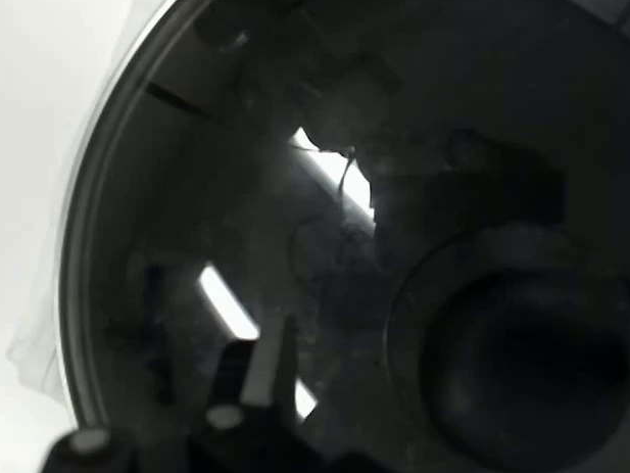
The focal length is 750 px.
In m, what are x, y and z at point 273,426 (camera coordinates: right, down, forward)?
(-0.006, 0.029, 0.114)

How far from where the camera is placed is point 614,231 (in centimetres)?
28.4

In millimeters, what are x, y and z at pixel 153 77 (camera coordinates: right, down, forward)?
(-44, -43, 208)

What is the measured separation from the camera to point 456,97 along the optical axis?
28.4 centimetres

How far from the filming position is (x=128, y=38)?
1.020 ft

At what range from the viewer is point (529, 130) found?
0.928 feet

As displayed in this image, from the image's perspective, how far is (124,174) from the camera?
220 millimetres

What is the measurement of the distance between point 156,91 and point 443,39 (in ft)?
0.383

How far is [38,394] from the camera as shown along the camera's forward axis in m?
0.335

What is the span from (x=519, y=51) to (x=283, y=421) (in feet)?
0.663

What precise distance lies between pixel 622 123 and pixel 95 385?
0.207 meters

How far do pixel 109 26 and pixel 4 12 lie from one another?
44 millimetres

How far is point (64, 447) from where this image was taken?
0.107 metres

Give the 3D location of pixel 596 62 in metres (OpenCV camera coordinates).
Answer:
(0.104, -0.064, 0.274)

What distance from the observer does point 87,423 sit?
21.5 cm

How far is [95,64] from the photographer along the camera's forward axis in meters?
0.313

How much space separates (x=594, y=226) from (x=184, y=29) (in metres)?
0.172

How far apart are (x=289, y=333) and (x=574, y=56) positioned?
18.5cm
